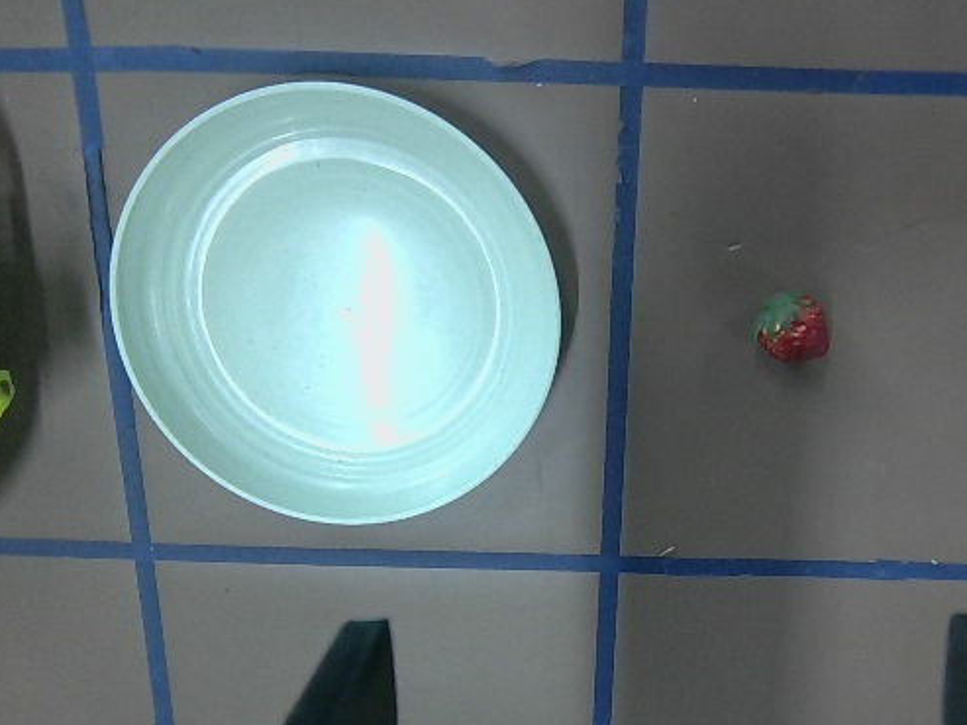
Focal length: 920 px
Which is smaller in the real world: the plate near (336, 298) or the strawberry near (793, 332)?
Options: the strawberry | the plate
the strawberry
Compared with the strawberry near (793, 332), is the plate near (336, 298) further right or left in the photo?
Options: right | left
left
